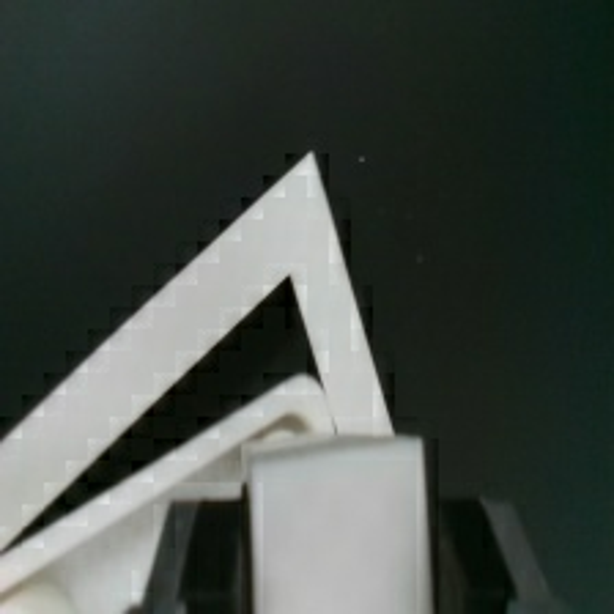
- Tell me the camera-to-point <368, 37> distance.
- approx. 7.9 inches
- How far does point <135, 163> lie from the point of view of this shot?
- approx. 7.7 inches
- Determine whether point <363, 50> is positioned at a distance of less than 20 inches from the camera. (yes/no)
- yes
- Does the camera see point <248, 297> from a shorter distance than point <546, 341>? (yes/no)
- yes
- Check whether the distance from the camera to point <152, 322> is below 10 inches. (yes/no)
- yes
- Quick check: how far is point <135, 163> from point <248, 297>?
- approx. 2.6 inches
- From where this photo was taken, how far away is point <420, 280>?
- approx. 8.1 inches
